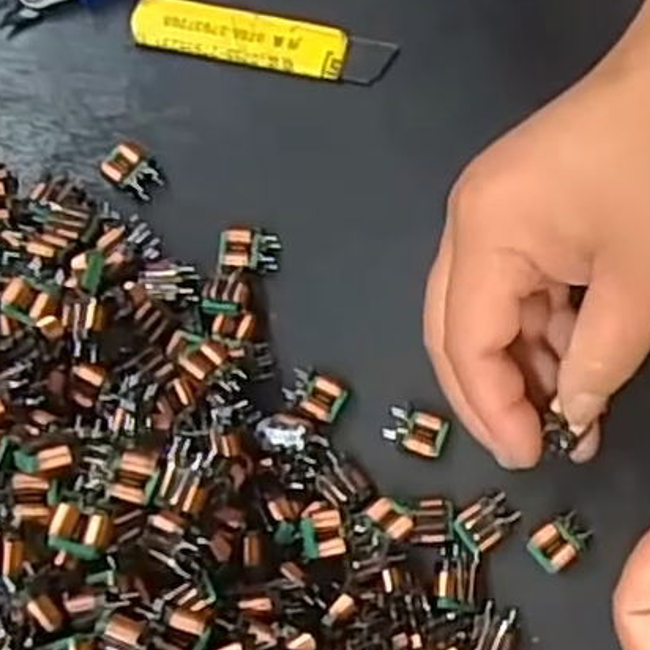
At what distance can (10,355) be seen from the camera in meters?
0.295

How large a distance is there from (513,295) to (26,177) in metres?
0.198

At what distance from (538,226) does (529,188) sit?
1.0 centimetres

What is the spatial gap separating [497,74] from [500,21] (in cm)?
2.1

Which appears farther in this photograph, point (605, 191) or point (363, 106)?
point (363, 106)

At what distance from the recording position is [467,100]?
36.7cm

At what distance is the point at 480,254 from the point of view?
0.875ft

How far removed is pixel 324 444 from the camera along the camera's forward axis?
32.6 cm

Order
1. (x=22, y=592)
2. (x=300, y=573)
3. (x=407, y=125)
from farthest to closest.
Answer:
1. (x=407, y=125)
2. (x=300, y=573)
3. (x=22, y=592)

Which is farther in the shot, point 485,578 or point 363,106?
point 363,106

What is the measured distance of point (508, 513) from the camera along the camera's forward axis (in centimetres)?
30.8

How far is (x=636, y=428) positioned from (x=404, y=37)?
0.553 feet

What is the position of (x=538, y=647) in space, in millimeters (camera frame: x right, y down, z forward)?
(68, 103, 301)

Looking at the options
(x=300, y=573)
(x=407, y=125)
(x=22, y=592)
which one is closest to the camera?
(x=22, y=592)

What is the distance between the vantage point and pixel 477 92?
368 millimetres

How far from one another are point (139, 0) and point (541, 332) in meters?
0.199

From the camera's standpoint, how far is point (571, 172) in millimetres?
256

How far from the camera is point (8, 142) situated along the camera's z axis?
14.93 inches

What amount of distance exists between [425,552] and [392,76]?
17.6 cm

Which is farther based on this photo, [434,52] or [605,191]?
[434,52]

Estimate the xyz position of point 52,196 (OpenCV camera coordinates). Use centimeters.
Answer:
(-9.5, -4.5, 35.9)

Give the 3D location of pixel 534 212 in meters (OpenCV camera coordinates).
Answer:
(0.056, -0.030, 0.258)

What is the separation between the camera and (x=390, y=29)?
0.374m
